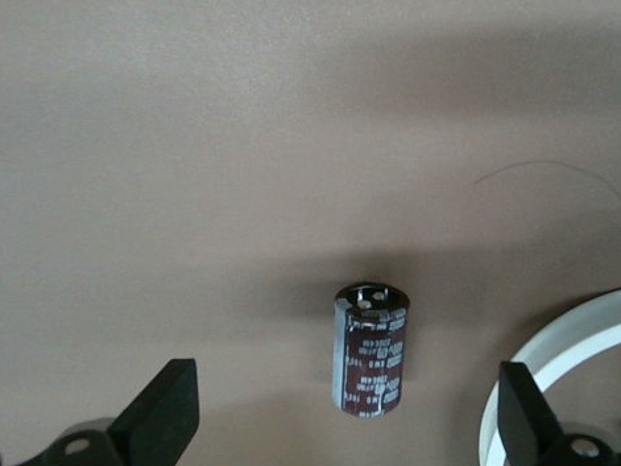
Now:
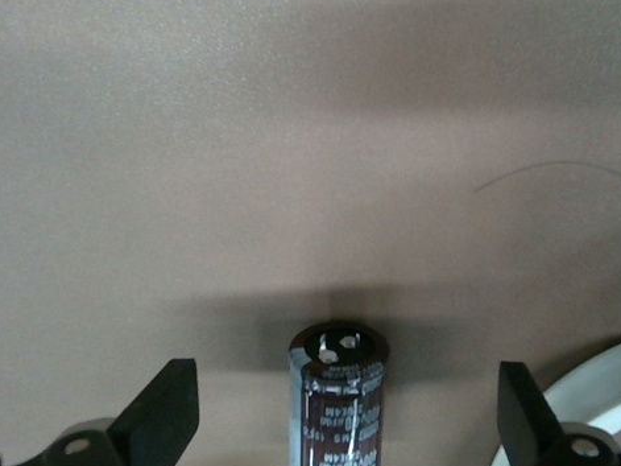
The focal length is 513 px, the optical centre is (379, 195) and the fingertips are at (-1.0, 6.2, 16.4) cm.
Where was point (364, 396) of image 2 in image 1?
[391, 333]
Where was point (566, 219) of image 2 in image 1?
[543, 205]
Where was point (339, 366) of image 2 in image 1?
[373, 310]
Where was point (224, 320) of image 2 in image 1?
[282, 280]
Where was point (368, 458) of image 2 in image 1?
[393, 383]
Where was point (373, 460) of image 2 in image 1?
[397, 385]
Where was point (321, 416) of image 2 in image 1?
[359, 347]
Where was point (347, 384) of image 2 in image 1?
[379, 321]
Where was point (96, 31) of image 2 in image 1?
[198, 62]
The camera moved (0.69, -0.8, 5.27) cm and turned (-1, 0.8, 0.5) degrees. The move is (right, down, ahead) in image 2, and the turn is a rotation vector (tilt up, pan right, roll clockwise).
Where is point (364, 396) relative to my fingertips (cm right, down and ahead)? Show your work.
Same point in image 1: (391, 333)
Lens distortion: small
With the camera's turn undone = (391, 333) rotated by (1, -0.8, -0.5) degrees = (385, 323)
Shift in y = 323 - 396 = -73 px
Pixels from centre = 323 - 195 = 128 px
Depth = (focal length * move down - pixels from centre * move ahead) / shift = (513 * (-0.8) - 128 * 5.27) / (-73) = (-410.4 - 674.56) / (-73) = -1084.96 / (-73) = 14.9 cm
Right of the camera = (x - centre x) * depth / focal length = (364 - 379) * 14.9 / 513 = -0.4 cm
Down from the camera = (y - centre y) * depth / focal length = (396 - 195) * 14.9 / 513 = 5.8 cm
From the fingertips = (right, down, depth) - fingertips = (-0.4, 5.8, 14.9) - (-1.0, 6.2, 16.4) = (0.6, -0.4, -1.5) cm
Between the fingers? yes
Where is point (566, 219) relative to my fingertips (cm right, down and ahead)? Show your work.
Same point in image 1: (543, 205)
Lens distortion: small
With the camera's turn undone = (543, 205) rotated by (1, -0.8, -0.5) degrees = (535, 195)
Shift in x = 535 - 566 = -31 px
Pixels from centre = 535 - 379 = 156 px
Depth = (focal length * move right - pixels from centre * move ahead) / shift = (513 * 0.69 - 156 * 5.27) / (-31) = (353.97 - 822.12) / (-31) = -468.15 / (-31) = 15.1 cm
Right of the camera = (x - centre x) * depth / focal length = (566 - 379) * 15.1 / 513 = 5.5 cm
Down from the camera = (y - centre y) * depth / focal length = (219 - 195) * 15.1 / 513 = 0.7 cm
From the fingertips = (right, down, depth) - fingertips = (5.5, 0.7, 15.1) - (-1.0, 6.2, 16.4) = (6.5, -5.5, -1.3) cm
Between the fingers? no
